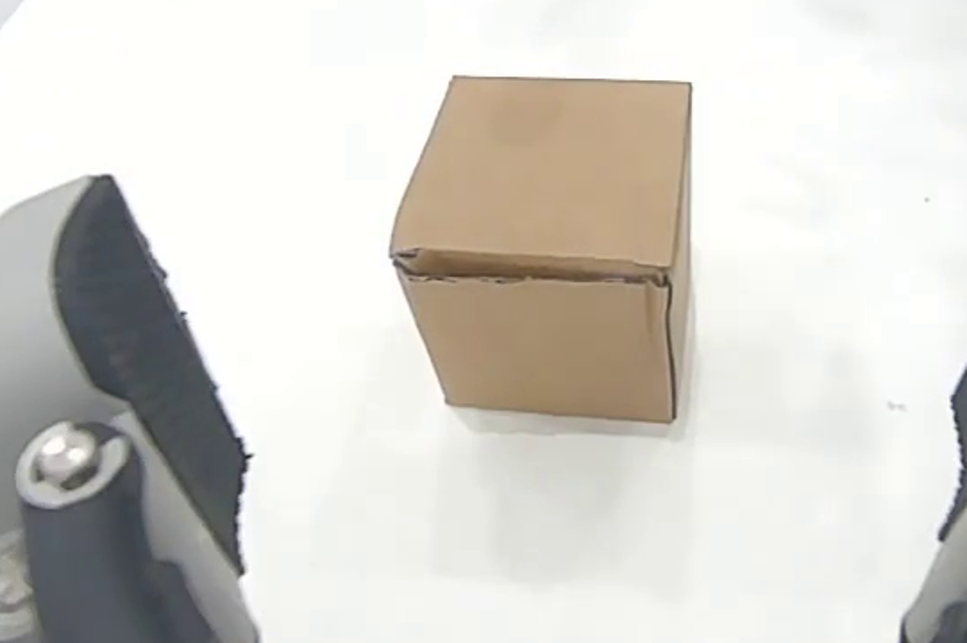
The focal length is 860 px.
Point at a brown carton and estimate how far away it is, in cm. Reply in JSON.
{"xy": [544, 218], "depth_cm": 24.1}
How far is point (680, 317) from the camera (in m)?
0.271
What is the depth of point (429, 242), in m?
0.238
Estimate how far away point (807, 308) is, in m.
0.309
